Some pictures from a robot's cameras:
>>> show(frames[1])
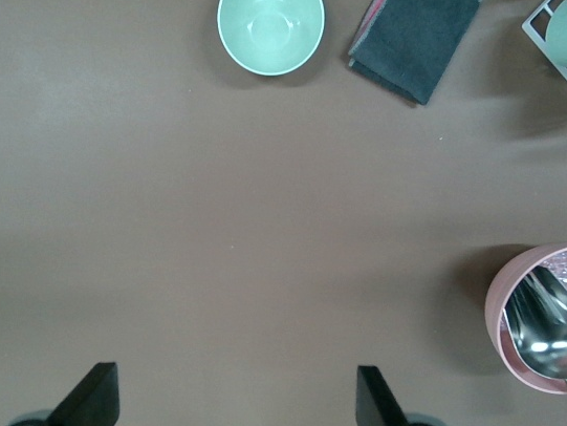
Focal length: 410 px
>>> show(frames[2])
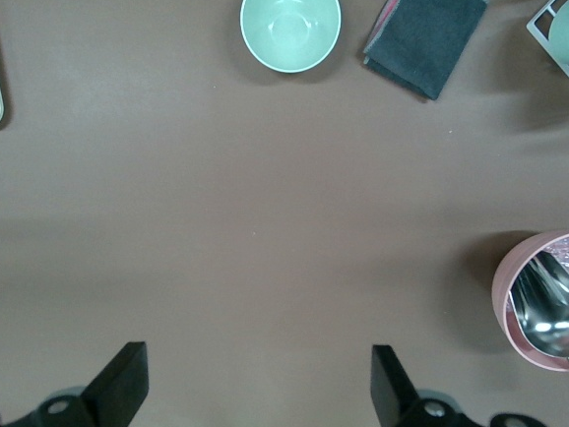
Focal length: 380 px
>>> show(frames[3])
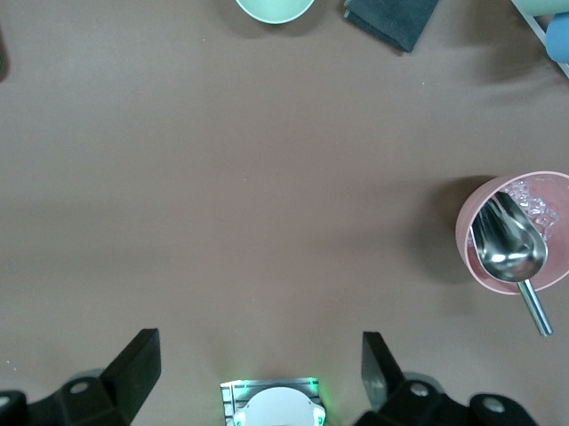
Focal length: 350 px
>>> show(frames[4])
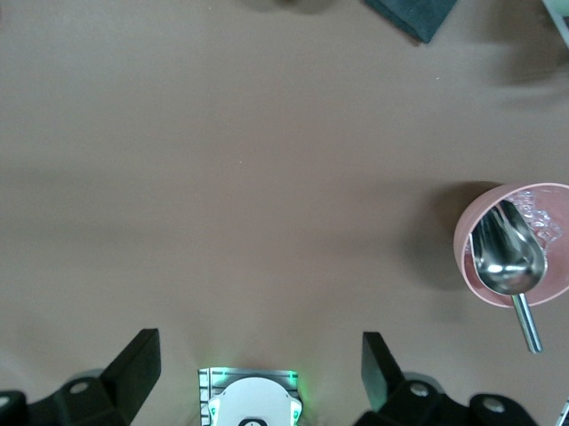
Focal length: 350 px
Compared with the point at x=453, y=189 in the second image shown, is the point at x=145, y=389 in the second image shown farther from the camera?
no
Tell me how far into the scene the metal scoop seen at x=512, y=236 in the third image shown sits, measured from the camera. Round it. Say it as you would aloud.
twenty-one inches
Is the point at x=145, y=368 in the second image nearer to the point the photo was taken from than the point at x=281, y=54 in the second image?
yes
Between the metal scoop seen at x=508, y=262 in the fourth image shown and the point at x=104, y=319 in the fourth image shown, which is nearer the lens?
the metal scoop seen at x=508, y=262 in the fourth image shown
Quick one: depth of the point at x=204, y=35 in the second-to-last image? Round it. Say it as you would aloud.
nineteen inches
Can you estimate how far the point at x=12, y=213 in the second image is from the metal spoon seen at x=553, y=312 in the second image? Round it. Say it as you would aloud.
thirty-one inches
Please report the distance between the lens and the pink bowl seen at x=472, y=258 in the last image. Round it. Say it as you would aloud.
twenty-one inches
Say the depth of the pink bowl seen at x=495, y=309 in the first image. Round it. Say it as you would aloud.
twenty inches
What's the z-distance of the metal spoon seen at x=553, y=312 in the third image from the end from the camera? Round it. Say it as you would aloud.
twenty inches
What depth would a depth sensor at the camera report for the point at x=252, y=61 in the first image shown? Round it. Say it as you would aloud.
nineteen inches
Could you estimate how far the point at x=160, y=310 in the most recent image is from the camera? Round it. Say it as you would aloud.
twenty-four inches
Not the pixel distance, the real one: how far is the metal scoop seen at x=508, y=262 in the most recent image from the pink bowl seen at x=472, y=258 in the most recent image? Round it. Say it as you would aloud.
two inches
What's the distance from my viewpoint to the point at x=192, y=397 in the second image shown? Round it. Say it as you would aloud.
twenty-four inches
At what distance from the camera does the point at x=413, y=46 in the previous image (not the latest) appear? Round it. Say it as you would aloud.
nineteen inches
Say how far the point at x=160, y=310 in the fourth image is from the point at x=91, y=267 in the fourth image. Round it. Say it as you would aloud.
five inches
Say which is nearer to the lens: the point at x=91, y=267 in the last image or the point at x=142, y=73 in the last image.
the point at x=142, y=73 in the last image
